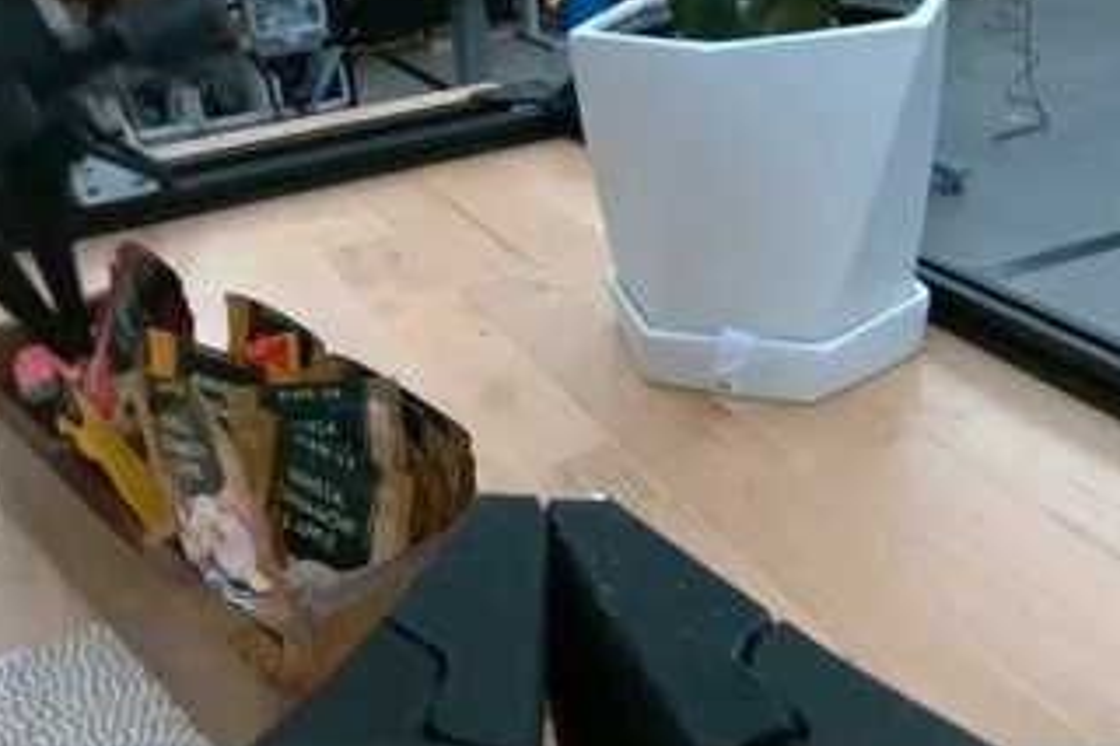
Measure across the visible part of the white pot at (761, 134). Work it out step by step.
Physical size ≈ 12.1 cm
Opposite edges: (602, 207), (924, 186)
Size in pixels = √((924 - 602)² + (207 - 186)²) = 323 px
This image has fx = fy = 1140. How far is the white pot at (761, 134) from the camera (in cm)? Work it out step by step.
Distance from the camera = focal length · physical size / size in pixels = 1140 · 12.1 / 323 = 42.7 cm
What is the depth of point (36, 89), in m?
0.306
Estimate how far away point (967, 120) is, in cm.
348.7
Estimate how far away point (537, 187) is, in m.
0.705
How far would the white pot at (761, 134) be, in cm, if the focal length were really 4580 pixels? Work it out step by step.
Distance from the camera = focal length · physical size / size in pixels = 4580 · 12.1 / 323 = 171.6 cm
